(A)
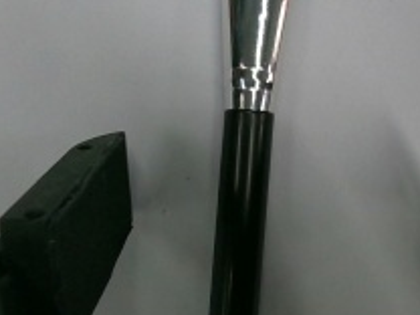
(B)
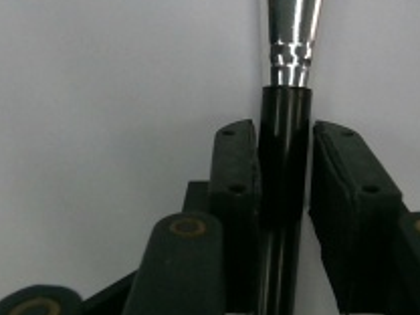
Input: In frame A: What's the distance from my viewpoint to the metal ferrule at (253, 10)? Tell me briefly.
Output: Maybe 10.1 centimeters.
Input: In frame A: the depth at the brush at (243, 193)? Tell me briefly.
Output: Maybe 10.1 centimeters.
